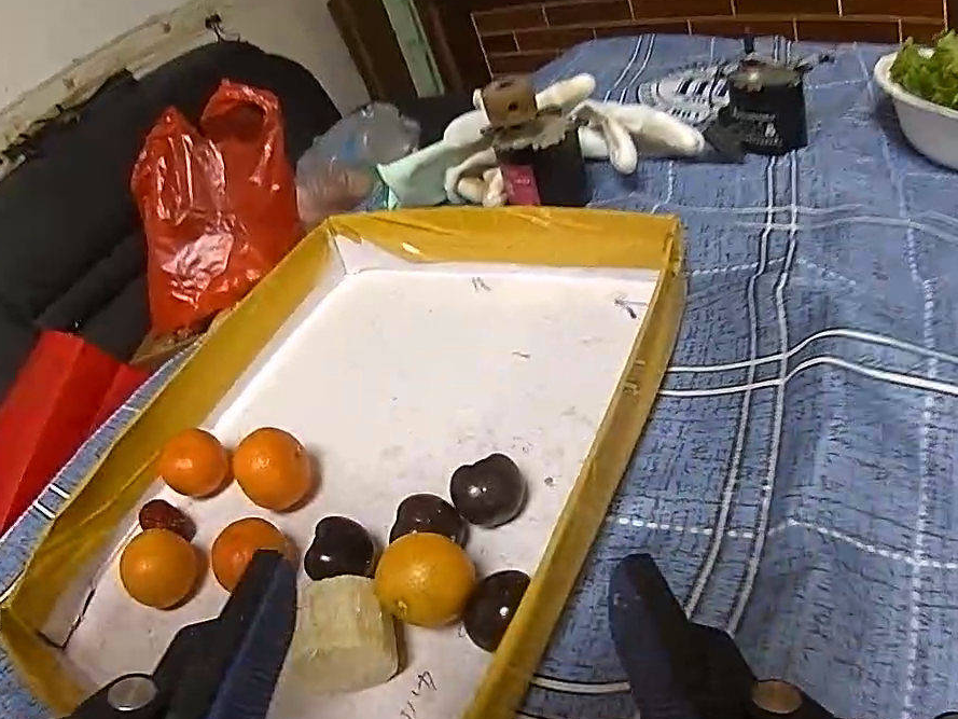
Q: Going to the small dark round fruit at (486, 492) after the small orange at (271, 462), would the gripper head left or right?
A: Right
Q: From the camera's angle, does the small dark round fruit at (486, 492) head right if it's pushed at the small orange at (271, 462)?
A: No
